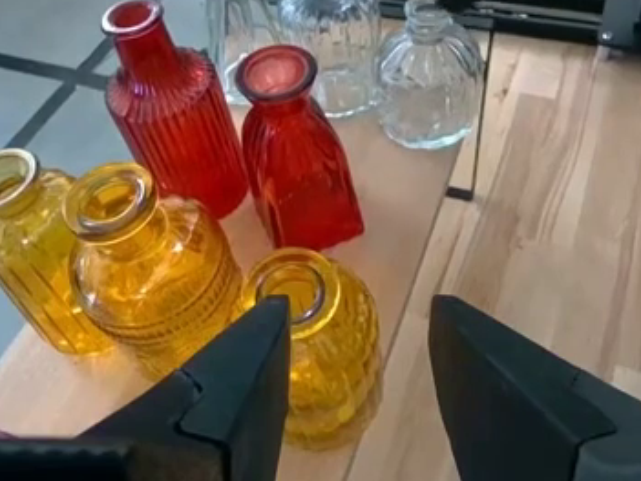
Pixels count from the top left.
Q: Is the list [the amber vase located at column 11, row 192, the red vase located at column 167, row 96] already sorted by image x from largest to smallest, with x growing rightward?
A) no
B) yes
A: A) no
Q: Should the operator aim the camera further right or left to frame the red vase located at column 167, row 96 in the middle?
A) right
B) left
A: B) left
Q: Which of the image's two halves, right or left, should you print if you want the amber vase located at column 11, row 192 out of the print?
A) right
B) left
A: A) right
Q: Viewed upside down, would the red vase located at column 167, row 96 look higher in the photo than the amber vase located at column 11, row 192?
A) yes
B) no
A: B) no
